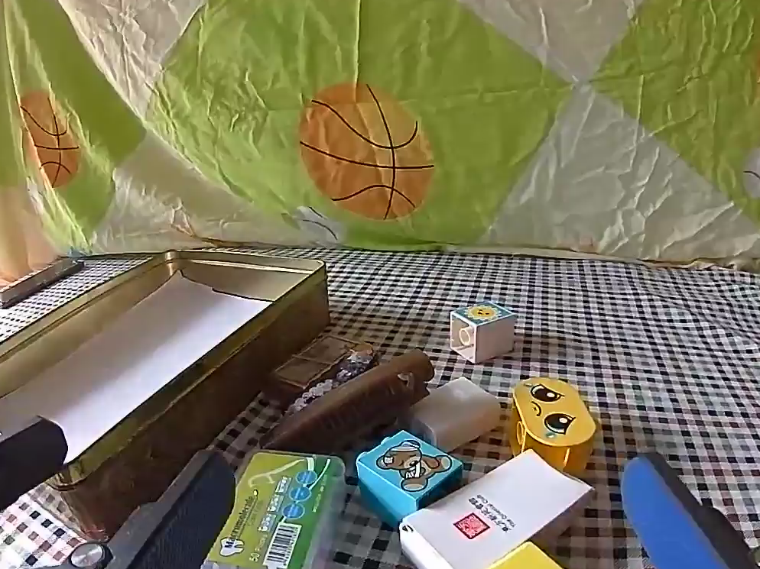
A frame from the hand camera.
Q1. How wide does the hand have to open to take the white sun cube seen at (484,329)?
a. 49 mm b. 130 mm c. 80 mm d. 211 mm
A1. a

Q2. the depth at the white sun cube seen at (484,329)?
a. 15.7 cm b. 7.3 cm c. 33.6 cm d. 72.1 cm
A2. c

